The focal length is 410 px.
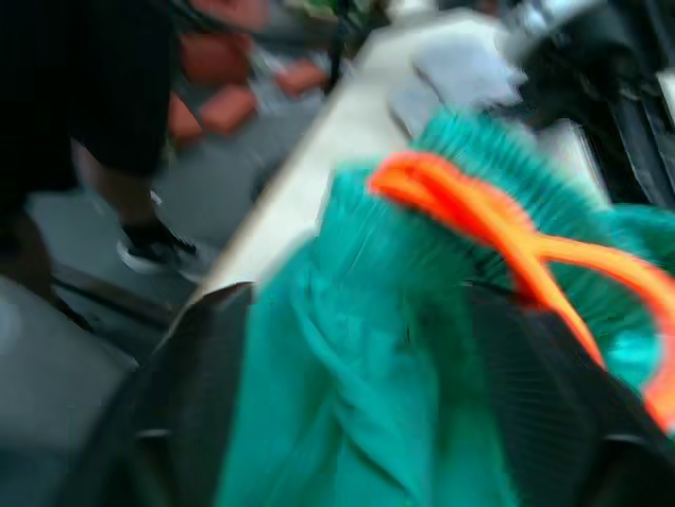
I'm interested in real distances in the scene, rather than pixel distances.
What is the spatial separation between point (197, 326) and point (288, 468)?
2.57 inches

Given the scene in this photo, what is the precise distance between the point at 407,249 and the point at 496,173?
31mm

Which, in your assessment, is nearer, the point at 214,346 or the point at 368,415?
the point at 214,346

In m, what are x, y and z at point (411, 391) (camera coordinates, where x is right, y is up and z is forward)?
(0.022, -0.041, 0.120)

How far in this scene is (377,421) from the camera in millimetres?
112

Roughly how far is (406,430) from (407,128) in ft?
0.694

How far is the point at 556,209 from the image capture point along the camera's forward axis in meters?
0.110

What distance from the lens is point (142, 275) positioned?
899mm

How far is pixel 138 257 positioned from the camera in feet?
2.934

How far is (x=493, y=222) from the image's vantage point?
9.4 centimetres

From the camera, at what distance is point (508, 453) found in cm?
7.5

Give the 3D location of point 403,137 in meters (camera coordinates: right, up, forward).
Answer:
(0.043, 0.074, 0.271)

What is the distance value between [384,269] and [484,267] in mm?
28

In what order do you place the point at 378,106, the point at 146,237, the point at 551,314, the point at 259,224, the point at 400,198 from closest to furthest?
the point at 551,314 < the point at 400,198 < the point at 259,224 < the point at 378,106 < the point at 146,237

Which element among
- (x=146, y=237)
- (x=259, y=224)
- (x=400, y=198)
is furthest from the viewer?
(x=146, y=237)

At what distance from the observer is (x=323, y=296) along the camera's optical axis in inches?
4.95

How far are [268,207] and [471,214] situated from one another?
12.8cm

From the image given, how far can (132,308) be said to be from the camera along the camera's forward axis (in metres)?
0.855

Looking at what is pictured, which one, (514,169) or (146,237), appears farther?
(146,237)

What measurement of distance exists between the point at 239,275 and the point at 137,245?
2.682 feet

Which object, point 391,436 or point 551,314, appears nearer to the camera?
point 551,314

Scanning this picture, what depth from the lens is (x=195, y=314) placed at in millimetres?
83

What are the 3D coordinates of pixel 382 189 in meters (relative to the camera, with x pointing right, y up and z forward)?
(0.012, 0.017, 0.112)
